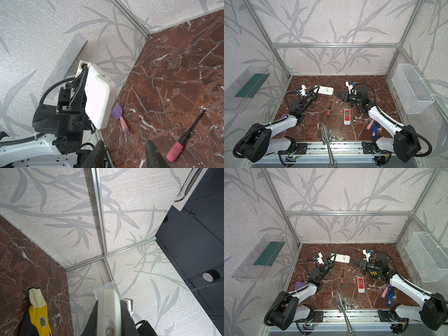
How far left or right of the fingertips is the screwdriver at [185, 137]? right by 17.0 centimeters
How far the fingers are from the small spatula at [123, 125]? 40.7 centimeters
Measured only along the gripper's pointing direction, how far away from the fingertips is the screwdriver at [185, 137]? 12.6 centimeters
